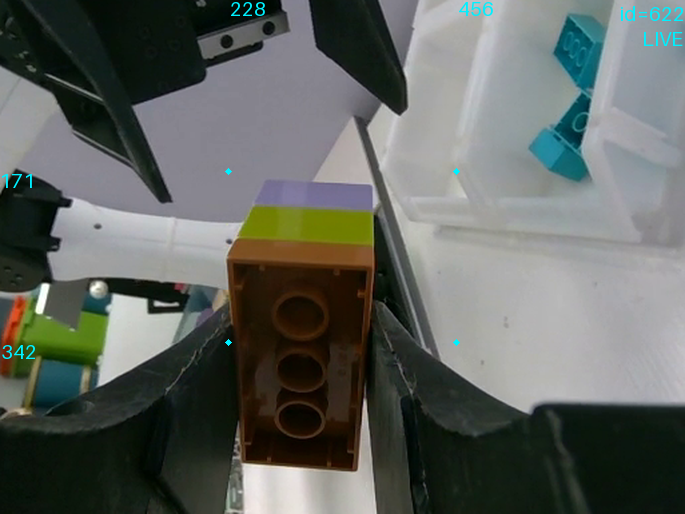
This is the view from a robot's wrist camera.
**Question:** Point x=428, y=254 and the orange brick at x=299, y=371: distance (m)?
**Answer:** 0.427 meters.

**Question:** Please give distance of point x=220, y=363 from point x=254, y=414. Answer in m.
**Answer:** 0.033 meters.

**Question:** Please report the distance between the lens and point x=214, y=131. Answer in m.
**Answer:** 0.757 meters.

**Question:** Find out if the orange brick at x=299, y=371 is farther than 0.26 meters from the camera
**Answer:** No.

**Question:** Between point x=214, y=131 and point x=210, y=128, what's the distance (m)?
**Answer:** 0.007 meters.

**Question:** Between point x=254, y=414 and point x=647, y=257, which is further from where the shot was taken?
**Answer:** Point x=647, y=257.

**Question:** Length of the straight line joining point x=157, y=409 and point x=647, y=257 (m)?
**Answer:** 0.333 meters.

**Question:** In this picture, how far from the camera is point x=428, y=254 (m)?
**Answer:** 0.541 meters.

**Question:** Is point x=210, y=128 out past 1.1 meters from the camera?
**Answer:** No.

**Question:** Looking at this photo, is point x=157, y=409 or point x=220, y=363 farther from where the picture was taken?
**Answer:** Point x=220, y=363.

